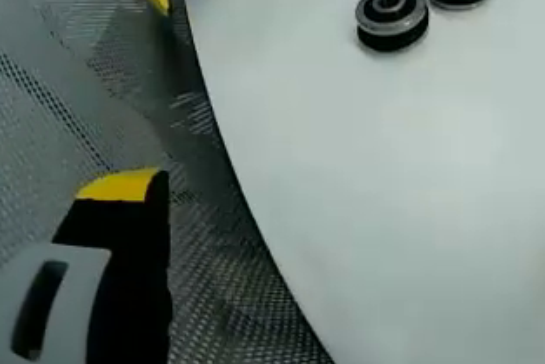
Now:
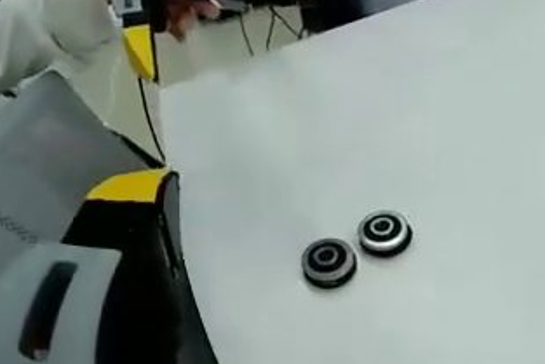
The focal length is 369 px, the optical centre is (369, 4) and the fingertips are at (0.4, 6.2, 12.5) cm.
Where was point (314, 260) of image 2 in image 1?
[373, 9]
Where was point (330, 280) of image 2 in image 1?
[392, 35]
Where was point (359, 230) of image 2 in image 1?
out of view
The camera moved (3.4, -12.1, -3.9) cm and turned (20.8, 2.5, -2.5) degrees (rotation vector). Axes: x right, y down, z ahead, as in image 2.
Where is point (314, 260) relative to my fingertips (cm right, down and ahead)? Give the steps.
Same point in image 1: (373, 9)
Lens distortion: too large to triangulate
Depth by eye: about 23.4 cm
Right of the camera: about -4.3 cm
Down from the camera: about 19.9 cm
From the fingertips = (right, down, depth) - fingertips = (-4.3, 19.9, 23.4) - (0.4, 6.2, 12.5) = (-4.7, 13.7, 10.9) cm
Between the fingers? no
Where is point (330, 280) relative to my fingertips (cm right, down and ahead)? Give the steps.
Same point in image 1: (392, 35)
Lens distortion: too large to triangulate
Depth by eye: about 21.7 cm
Right of the camera: about -2.9 cm
Down from the camera: about 20.5 cm
From the fingertips = (right, down, depth) - fingertips = (-2.9, 20.5, 21.7) - (0.4, 6.2, 12.5) = (-3.3, 14.3, 9.2) cm
Between the fingers? no
